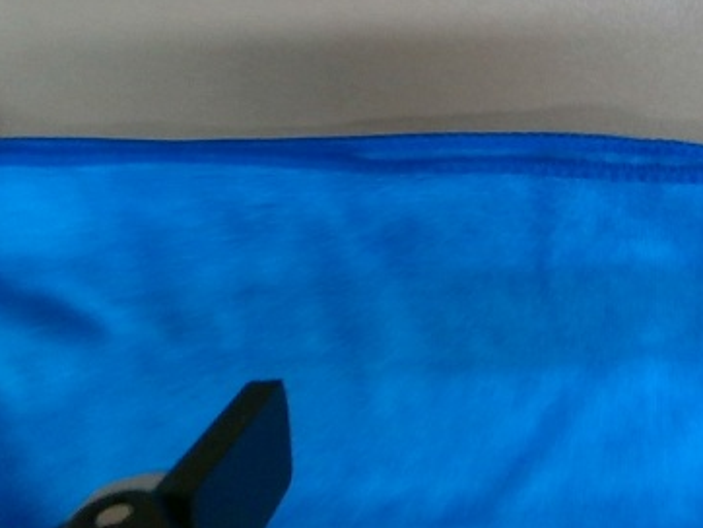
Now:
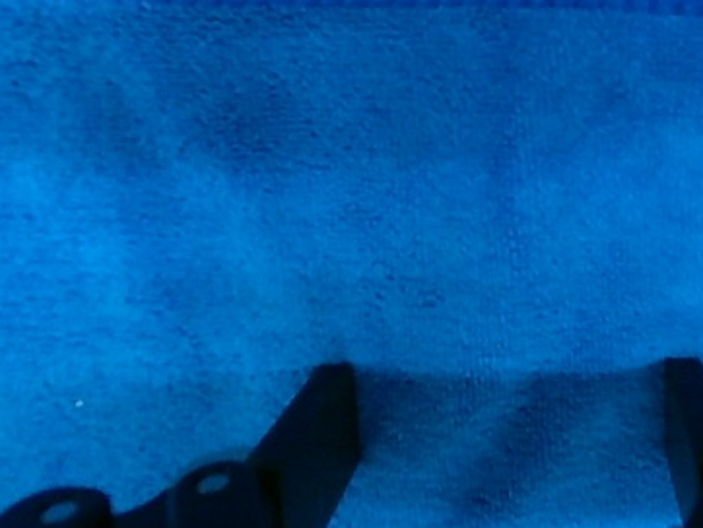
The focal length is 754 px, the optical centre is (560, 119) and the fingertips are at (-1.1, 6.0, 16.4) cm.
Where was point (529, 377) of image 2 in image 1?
[558, 385]
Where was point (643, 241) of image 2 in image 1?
[624, 306]
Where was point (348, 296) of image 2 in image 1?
[449, 337]
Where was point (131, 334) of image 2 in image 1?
[321, 361]
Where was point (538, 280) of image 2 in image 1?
[562, 328]
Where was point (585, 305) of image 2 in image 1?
[590, 343]
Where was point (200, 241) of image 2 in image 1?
[365, 305]
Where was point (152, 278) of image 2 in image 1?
[337, 326]
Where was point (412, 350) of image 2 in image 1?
[487, 367]
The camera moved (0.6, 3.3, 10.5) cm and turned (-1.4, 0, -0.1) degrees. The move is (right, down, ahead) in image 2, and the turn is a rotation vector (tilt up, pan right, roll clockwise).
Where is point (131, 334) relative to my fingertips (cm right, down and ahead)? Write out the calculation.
Same point in image 1: (321, 361)
Lens distortion: small
With the camera's turn undone = (321, 361) rotated by (1.4, 0, 0.1) degrees = (322, 340)
Parallax in x = 322 - 131 = 191 px
Pixels from centre = 322 - 560 = -238 px
Depth = (focal length · move right - pixels from centre · move ahead) / parallax = (754 · 0.6 - (-238) · 10.5) / 191 = (452.4 - (-2499)) / 191 = 2951.4 / 191 = 15.5 cm
Right of the camera ≈ -9.0 cm
Down from the camera ≈ 4.5 cm
Offset = (right, down, depth) - fingertips = (-9.0, 4.5, 15.5) - (-1.1, 6.0, 16.4) = (-7.9, -1.5, -0.9) cm
Between the fingers? no
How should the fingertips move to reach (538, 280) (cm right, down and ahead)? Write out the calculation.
Same point in image 1: (562, 328)
Lens distortion: small, but the shift is too small to rely on once the turn is undone
Estimated depth ≈ 14.7 cm
Right of the camera = (x - centre x) · depth / focal length = (538 - 560) · 14.7 / 754 = -0.4 cm
Down from the camera = (y - centre y) · depth / focal length = (280 - 119) · 14.7 / 754 = 3.1 cm
Offset = (right, down, depth) - fingertips = (-0.4, 3.1, 14.7) - (-1.1, 6.0, 16.4) = (0.7, -2.9, -1.7) cm
Between the fingers? no
